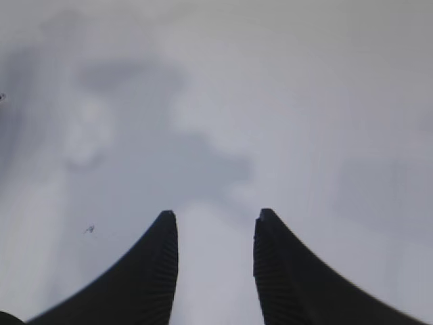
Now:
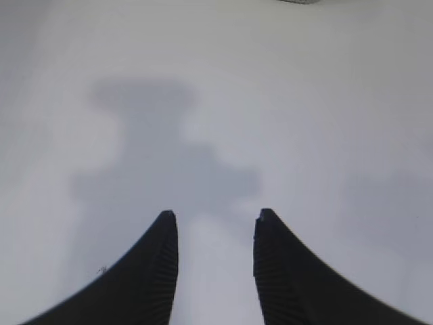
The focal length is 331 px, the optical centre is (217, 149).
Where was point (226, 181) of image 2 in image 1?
[209, 143]
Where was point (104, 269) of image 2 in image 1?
[91, 229]
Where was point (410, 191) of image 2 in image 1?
[387, 148]
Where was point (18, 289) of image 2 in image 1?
[6, 250]
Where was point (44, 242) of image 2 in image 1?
[30, 204]
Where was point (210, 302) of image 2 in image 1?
[195, 257]
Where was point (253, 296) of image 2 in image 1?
[236, 250]
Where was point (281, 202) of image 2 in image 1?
[263, 162]
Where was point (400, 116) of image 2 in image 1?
[380, 76]
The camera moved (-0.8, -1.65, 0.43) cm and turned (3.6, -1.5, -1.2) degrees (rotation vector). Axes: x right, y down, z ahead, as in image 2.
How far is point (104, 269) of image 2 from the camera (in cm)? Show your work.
Same point in image 1: (91, 229)
Lens distortion: small
Without the rotation = (91, 229) rotated by (-3.6, 1.5, 1.2) degrees = (97, 248)
Shift in y = 248 - 269 = -21 px
Pixels from centre = 248 - 149 = 99 px
Depth = (focal length * move down - pixels from centre * move ahead) / shift = (331 * (-1.65) - 99 * 0.43) / (-21) = (-546.15 - 42.57) / (-21) = -588.72 / (-21) = 28.0 cm
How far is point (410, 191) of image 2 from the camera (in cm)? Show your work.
Same point in image 1: (387, 148)
Lens distortion: small
Without the rotation = (387, 148) rotated by (-3.6, 1.5, 1.2) degrees = (398, 173)
Shift in y = 173 - 191 = -18 px
Pixels from centre = 173 - 149 = 24 px
Depth = (focal length * move down - pixels from centre * move ahead) / shift = (331 * (-1.65) - 24 * 0.43) / (-18) = (-546.15 - 10.32) / (-18) = -556.47 / (-18) = 30.9 cm
